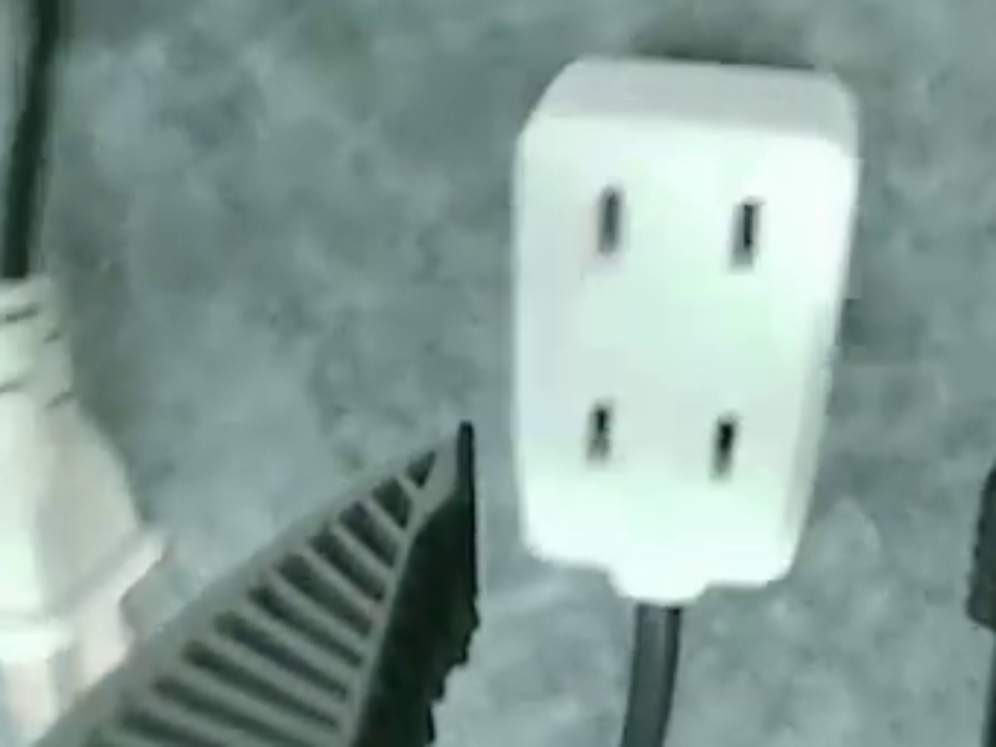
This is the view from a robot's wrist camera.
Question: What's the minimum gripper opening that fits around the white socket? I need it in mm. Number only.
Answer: 30

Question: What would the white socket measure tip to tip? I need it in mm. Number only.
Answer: 55

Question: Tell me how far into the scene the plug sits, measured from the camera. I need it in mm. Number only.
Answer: 150

